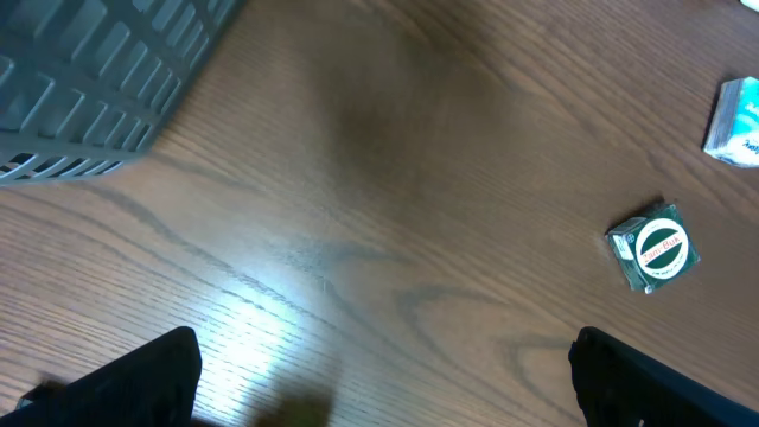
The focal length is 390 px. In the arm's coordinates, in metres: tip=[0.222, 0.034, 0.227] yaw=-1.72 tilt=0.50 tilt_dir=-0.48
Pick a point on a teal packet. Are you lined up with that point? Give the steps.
Teal packet: at (731, 146)
Where the gripper would land: (332, 256)
Error right in the image ≈ 0.368 m
Error up in the image ≈ 0.104 m
Image right, in the arm's axes = (cos(yaw), sin(yaw)) = (cos(-1.72), sin(-1.72)) = (-0.149, -0.989)
Image up, in the arm's axes = (-sin(yaw), cos(yaw)) = (0.989, -0.149)
Move = error right × image right + error up × image up = 0.368 × (-0.149, -0.989) + 0.104 × (0.989, -0.149) = (0.048, -0.379) m
Goal = tip + move = (0.222, 0.034) + (0.048, -0.379) = (0.270, -0.345) m
Distance to move = √(0.048² + (-0.379)²) = 0.382 m
Lined up (within 0.02 m)? 0.382 ≥ 0.02, so no
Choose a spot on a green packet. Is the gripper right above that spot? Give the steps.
Green packet: at (649, 241)
Where the gripper would land: (332, 256)
Error right in the image ≈ 0.286 m
Error up in the image ≈ 0.014 m
Image right, in the arm's axes = (cos(yaw), sin(yaw)) = (cos(-1.72), sin(-1.72)) = (-0.149, -0.989)
Image up, in the arm's axes = (-sin(yaw), cos(yaw)) = (0.989, -0.149)
Move = error right × image right + error up × image up = 0.286 × (-0.149, -0.989) + 0.014 × (0.989, -0.149) = (-0.029, -0.285) m
Goal = tip + move = (0.222, 0.034) + (-0.029, -0.285) = (0.193, -0.251) m
Distance to move = √((-0.029)² + (-0.285)²) = 0.286 m
Lined up (within 0.02 m)? 0.286 ≥ 0.02, so no
